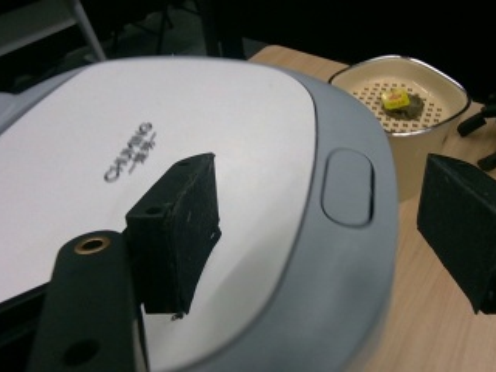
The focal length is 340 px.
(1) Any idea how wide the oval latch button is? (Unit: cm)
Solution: 2.0
